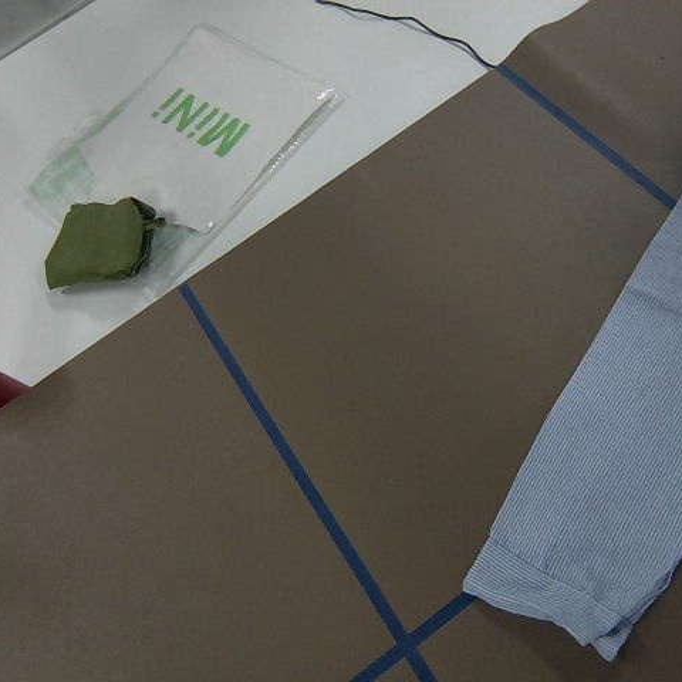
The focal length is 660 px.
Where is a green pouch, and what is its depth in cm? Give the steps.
Location: (103, 245)
Endpoints: (52, 248), (153, 234)
Apparent span = √((153 − 52)² + (248 − 234)²) = 102 px
Actual span ≈ 12.2 cm
Distance from the camera = focal length × actual span ÷ apparent span = 660 × 12.2 ÷ 102 = 78.9 cm
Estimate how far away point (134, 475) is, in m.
0.572
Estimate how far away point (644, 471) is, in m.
0.496
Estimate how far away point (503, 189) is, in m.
0.629
